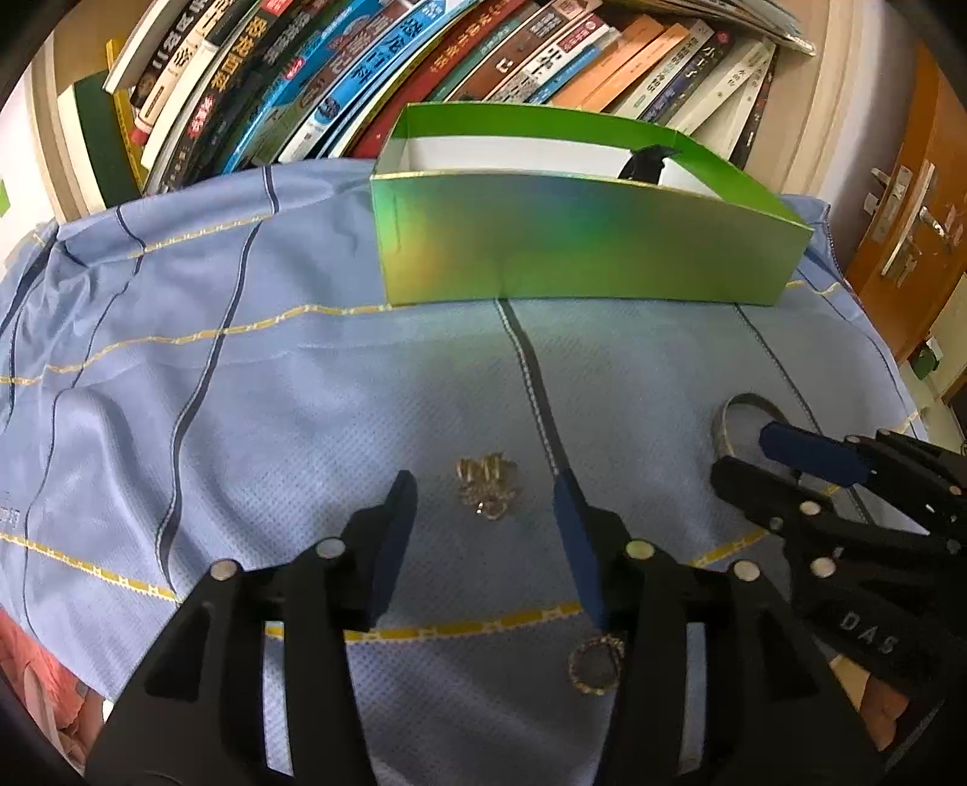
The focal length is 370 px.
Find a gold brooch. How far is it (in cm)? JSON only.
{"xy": [485, 481], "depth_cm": 13.0}
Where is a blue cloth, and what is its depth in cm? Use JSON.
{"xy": [213, 386], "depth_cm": 15.3}
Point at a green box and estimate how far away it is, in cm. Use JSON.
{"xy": [495, 200], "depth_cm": 14.6}
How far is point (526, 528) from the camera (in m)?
0.125
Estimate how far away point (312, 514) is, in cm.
12.1
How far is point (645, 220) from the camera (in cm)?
15.8
